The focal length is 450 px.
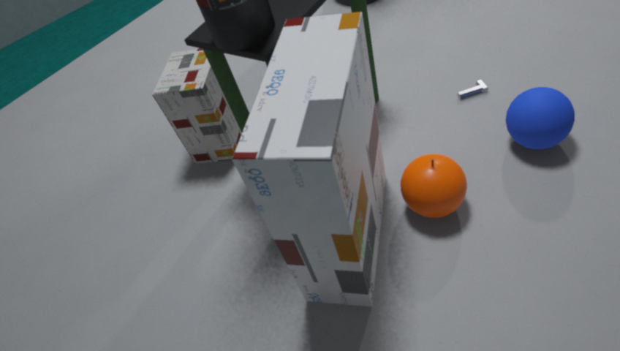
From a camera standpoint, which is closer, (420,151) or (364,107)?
(364,107)

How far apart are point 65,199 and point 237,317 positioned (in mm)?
337

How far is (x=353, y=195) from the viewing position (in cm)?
33.3

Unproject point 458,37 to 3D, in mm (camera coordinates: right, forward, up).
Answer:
(219, 659, 204)

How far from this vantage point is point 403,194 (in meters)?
0.46

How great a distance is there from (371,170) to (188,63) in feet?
0.90

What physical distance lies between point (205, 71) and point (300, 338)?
0.32 meters

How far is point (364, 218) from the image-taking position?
0.38m

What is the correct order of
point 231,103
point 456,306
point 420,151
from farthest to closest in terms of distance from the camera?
1. point 420,151
2. point 231,103
3. point 456,306

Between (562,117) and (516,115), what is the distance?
0.04 meters

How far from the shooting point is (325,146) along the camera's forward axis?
273 mm

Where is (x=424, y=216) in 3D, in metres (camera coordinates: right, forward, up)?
(0.122, 0.475, -0.044)

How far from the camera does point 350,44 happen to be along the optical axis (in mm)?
336

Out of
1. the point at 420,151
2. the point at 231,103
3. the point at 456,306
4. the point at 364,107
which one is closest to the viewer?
the point at 364,107

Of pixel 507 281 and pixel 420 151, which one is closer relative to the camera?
pixel 507 281

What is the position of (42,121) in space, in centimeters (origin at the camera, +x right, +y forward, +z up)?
(-45.9, 76.3, 9.3)

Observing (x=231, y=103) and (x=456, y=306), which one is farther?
(x=231, y=103)

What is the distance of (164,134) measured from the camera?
0.67 metres

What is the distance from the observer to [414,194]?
440 mm

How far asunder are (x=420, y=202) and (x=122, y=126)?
1.620 feet

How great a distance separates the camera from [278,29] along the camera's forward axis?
1.333ft

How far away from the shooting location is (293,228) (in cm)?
33.8

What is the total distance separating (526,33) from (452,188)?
13.36 inches
